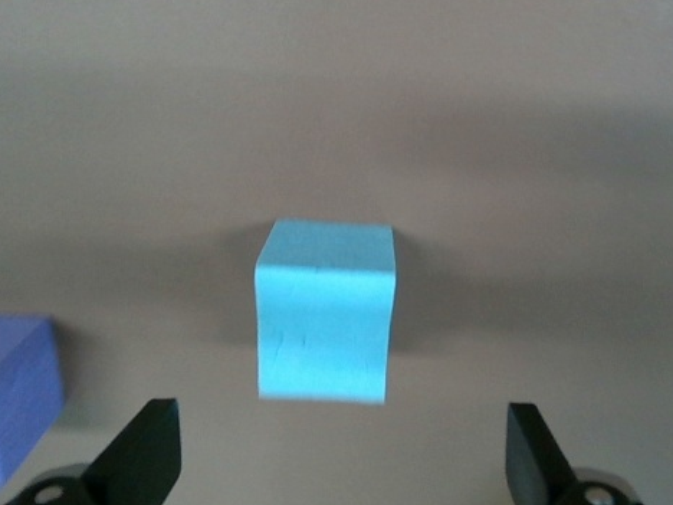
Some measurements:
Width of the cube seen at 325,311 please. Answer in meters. 0.057 m
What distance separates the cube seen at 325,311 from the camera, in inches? 9.3 in
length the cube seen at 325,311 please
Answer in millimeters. 83 mm
